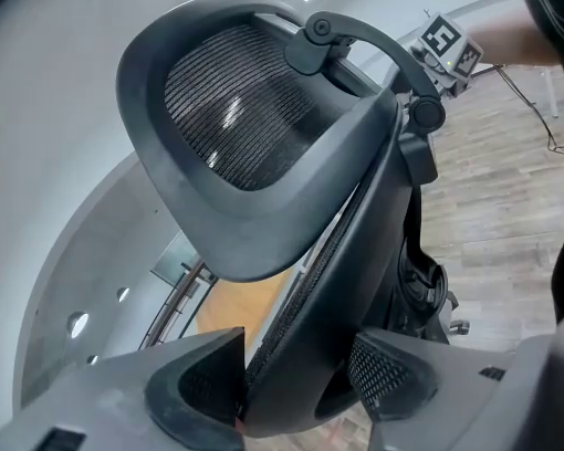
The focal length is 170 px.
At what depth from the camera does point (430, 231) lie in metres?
1.03

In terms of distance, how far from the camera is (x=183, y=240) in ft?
23.71

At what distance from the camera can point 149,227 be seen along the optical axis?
525.2cm

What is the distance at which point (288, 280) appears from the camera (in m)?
0.74
